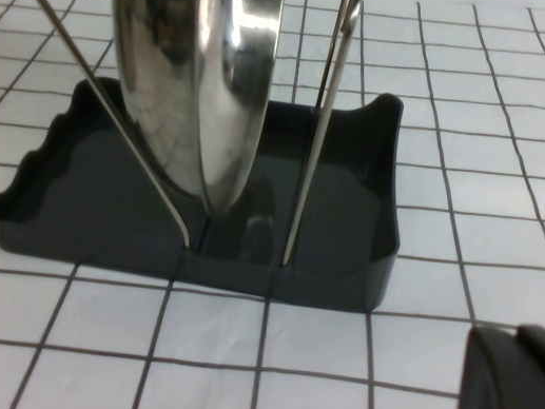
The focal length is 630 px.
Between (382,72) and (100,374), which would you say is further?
(382,72)

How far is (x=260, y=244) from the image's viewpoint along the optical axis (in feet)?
1.181

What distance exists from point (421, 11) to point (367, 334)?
363 millimetres

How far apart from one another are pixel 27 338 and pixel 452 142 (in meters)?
0.300

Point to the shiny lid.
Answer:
(201, 60)

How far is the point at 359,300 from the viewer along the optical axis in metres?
0.324

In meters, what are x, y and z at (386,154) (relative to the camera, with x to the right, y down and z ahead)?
(0.072, -0.032, 0.406)

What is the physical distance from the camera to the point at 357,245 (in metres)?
0.366

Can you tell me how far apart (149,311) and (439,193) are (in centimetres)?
19.8

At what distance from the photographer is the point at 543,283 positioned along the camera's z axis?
1.183ft

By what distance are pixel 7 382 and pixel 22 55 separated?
0.270 metres

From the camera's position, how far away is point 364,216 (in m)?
0.383

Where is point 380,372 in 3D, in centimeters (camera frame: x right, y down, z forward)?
(5.1, 8.0, 30.7)

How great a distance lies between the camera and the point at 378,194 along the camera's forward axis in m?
0.395

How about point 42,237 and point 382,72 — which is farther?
point 382,72

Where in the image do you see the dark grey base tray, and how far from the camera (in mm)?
(344, 251), 361 mm

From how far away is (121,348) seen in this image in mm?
302

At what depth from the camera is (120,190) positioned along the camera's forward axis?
382 millimetres
